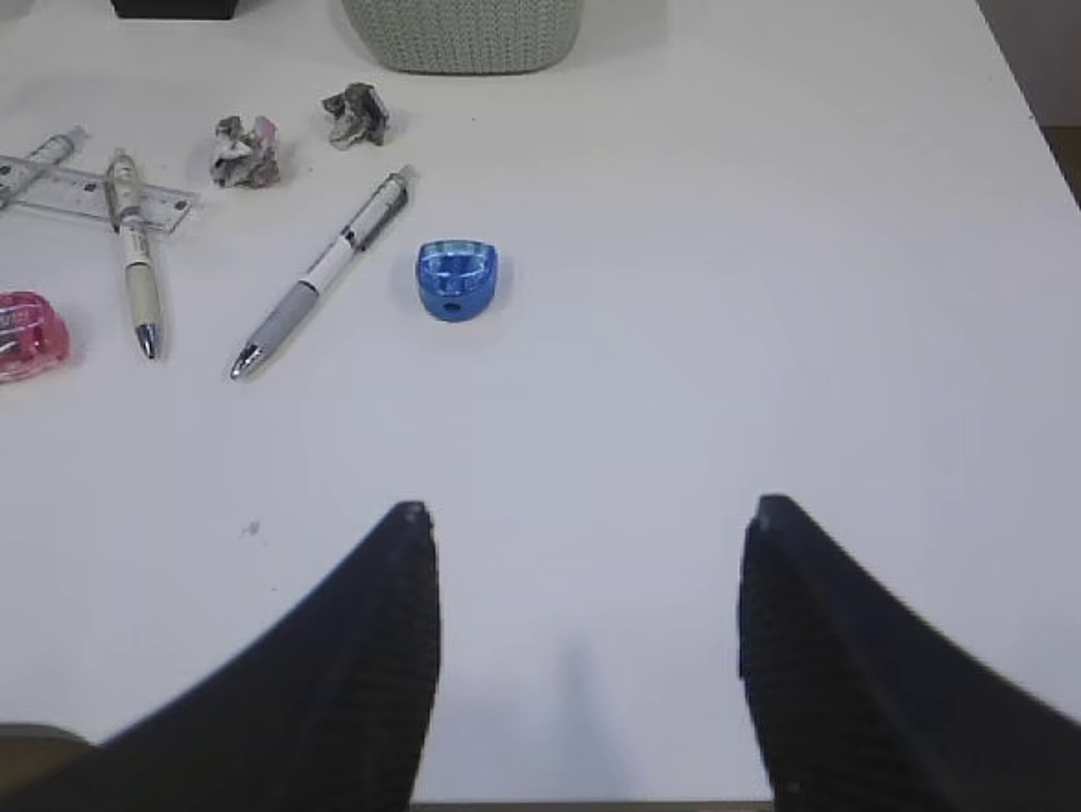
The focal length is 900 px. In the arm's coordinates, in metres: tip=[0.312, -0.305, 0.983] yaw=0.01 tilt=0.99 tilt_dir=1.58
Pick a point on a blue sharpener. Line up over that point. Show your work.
Blue sharpener: pixel (456, 268)
Spot straight below the gripper: (568, 758)
Gap right in the picture ≈ -0.053 m
Gap up in the picture ≈ 0.212 m
Picture right, in the arm's axes = (cos(yaw), sin(yaw)) = (cos(0.01), sin(0.01)) = (1.000, 0.010)
Picture up, in the arm's axes = (-sin(yaw), cos(yaw)) = (-0.010, 1.000)
Move = gap right * picture right + gap up * picture up = -0.053 * (1.000, 0.010) + 0.212 * (-0.010, 1.000) = (-0.055, 0.211) m
New position = tip + move = (0.312, -0.305) + (-0.055, 0.211) = (0.257, -0.094) m
Distance to move = sqrt((-0.055)^2 + 0.211^2) = 0.218 m
Already lined up (within 0.02 m)? 0.218 >= 0.02, so no
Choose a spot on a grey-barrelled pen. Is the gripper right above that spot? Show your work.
Grey-barrelled pen: pixel (392, 194)
Spot straight below the gripper: (568, 758)
Gap right in the picture ≈ -0.090 m
Gap up in the picture ≈ 0.267 m
Picture right, in the arm's axes = (cos(yaw), sin(yaw)) = (cos(0.01), sin(0.01)) = (1.000, 0.010)
Picture up, in the arm's axes = (-sin(yaw), cos(yaw)) = (-0.010, 1.000)
Move = gap right * picture right + gap up * picture up = -0.090 * (1.000, 0.010) + 0.267 * (-0.010, 1.000) = (-0.093, 0.266) m
New position = tip + move = (0.312, -0.305) + (-0.093, 0.266) = (0.219, -0.039) m
Distance to move = sqrt((-0.093)^2 + 0.266^2) = 0.282 m
Lined up (within 0.02 m)? 0.282 >= 0.02, so no
